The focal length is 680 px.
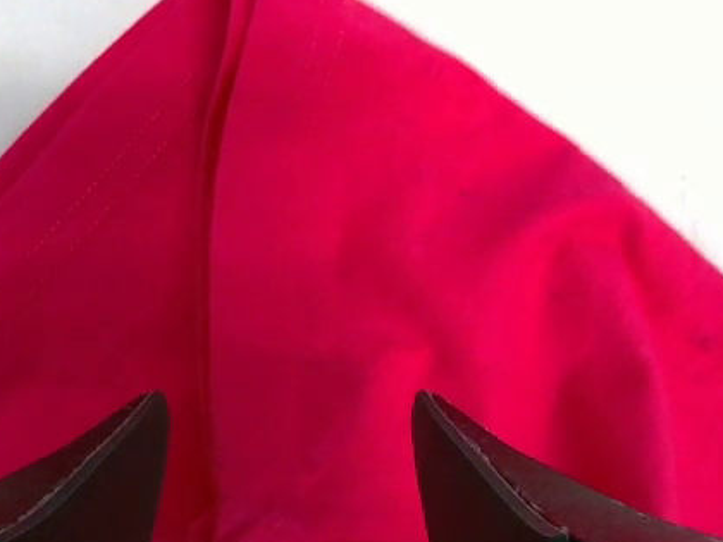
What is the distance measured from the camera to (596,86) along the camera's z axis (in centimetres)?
21.0

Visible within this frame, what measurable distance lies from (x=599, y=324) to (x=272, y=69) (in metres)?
0.11

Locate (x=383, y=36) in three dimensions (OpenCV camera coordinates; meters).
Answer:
(0.005, -0.059, 0.179)

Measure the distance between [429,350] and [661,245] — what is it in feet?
0.23

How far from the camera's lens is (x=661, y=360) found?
19.4 centimetres

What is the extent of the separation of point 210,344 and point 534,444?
0.09 m

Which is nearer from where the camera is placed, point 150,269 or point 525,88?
point 150,269

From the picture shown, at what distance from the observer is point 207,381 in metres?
0.16

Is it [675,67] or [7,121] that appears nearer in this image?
[7,121]

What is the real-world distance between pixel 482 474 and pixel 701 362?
0.423ft

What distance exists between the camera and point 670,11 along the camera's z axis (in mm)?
218

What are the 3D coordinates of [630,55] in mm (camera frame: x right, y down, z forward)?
(79, -63, 214)

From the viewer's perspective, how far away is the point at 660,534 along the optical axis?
7.4 cm

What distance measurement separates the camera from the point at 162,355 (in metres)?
0.17

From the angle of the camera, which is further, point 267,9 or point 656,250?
point 656,250

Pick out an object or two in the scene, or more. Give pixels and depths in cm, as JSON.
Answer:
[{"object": "pink cloth", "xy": [308, 252], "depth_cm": 17.3}]

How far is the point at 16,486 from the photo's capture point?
86 mm

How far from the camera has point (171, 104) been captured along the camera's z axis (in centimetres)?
16.9
